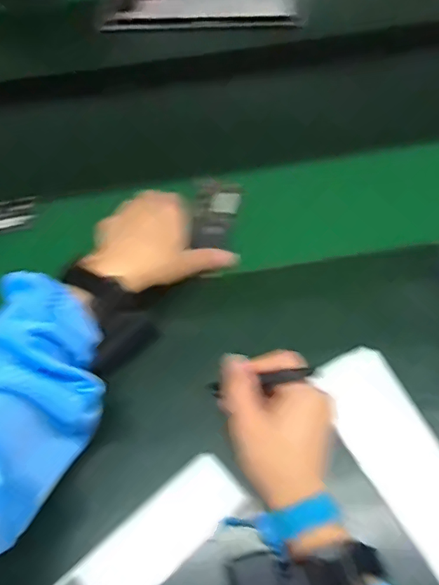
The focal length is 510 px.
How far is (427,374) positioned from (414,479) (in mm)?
87

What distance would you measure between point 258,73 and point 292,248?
0.961 ft

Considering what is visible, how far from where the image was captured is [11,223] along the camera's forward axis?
1.822ft

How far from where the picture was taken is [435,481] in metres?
0.397

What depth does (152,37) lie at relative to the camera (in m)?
0.719

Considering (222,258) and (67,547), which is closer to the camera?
(67,547)

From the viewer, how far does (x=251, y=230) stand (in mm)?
543

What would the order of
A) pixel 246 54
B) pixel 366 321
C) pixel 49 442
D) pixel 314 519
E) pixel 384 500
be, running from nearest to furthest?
pixel 314 519, pixel 49 442, pixel 384 500, pixel 366 321, pixel 246 54

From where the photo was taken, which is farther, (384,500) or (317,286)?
(317,286)

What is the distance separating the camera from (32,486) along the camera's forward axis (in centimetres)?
35.9

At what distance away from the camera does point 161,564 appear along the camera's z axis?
1.201 ft

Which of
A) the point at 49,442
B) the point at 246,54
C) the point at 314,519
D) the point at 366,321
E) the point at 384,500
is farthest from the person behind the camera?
the point at 246,54

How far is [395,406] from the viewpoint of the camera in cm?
42.0

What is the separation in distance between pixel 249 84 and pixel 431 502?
0.554m

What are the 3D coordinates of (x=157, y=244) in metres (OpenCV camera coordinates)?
(-0.053, -0.041, 0.441)

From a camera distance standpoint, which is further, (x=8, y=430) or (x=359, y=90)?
(x=359, y=90)

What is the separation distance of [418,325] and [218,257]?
192 millimetres

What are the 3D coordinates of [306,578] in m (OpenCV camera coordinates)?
(0.057, 0.189, 0.320)

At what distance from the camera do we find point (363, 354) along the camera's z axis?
17.18 inches

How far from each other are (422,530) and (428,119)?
0.581m

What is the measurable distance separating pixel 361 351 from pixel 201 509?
0.189 m

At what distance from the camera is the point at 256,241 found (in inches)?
21.18

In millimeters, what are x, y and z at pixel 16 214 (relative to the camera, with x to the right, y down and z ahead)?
(-217, -82, 554)
